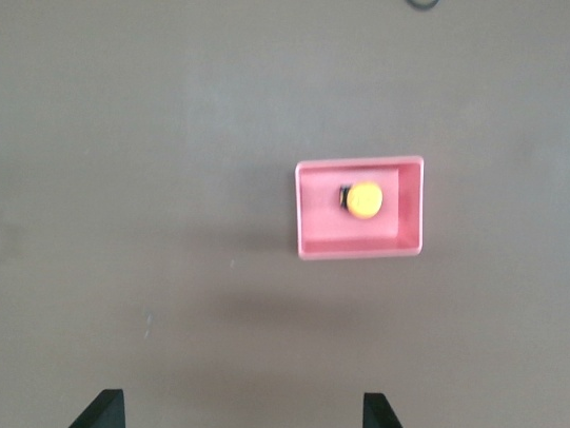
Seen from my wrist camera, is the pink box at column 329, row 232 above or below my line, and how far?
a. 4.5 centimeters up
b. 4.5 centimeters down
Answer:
a. 4.5 centimeters up
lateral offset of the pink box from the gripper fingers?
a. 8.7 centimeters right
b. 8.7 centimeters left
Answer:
a. 8.7 centimeters right
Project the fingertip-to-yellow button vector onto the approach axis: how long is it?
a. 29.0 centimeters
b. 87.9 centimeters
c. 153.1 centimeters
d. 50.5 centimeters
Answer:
a. 29.0 centimeters
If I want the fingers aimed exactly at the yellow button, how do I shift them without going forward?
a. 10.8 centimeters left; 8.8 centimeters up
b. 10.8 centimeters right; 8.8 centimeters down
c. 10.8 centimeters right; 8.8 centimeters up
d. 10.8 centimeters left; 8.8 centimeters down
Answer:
c. 10.8 centimeters right; 8.8 centimeters up
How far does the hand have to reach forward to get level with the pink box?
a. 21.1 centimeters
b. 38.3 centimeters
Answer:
b. 38.3 centimeters
